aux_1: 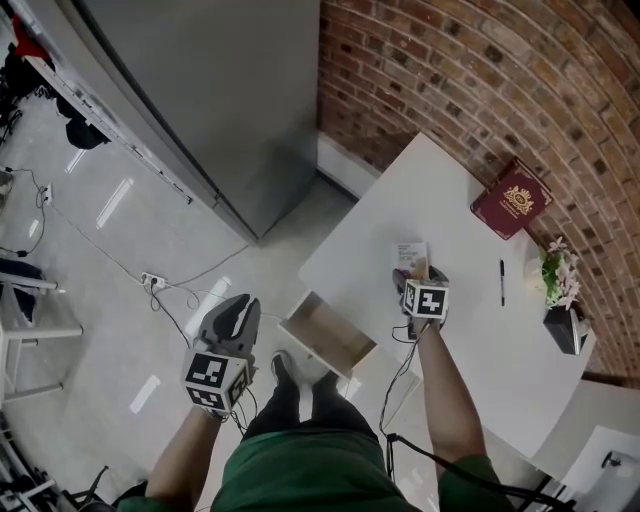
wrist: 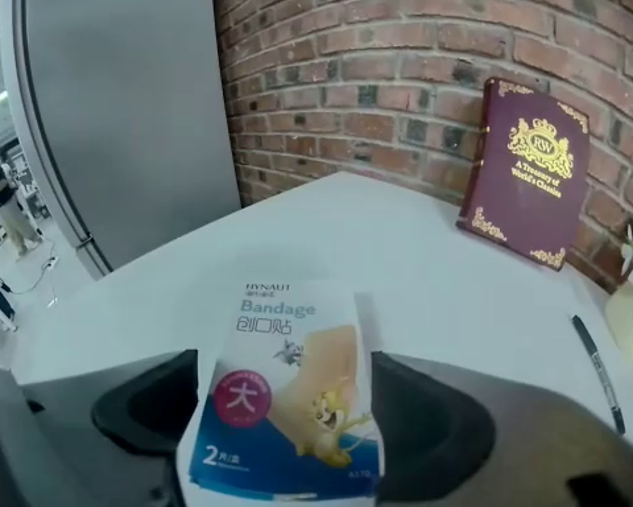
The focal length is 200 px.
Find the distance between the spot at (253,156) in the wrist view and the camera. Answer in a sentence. The z-distance from the camera to the spot at (253,156) in the wrist view is 61.8 cm.
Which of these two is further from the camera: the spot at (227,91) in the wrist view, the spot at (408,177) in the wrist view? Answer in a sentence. As for the spot at (227,91) in the wrist view and the spot at (408,177) in the wrist view, the farther away is the spot at (227,91) in the wrist view.
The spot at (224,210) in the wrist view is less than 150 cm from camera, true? Yes.
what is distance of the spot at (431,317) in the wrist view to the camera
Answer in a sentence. The distance between the lens and the spot at (431,317) in the wrist view is 15.8 cm.
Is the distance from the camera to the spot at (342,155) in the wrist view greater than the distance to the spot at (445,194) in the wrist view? Yes.
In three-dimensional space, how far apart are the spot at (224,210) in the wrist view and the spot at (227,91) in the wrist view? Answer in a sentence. The actual distance between the spot at (224,210) in the wrist view and the spot at (227,91) in the wrist view is close to 42.5 cm.
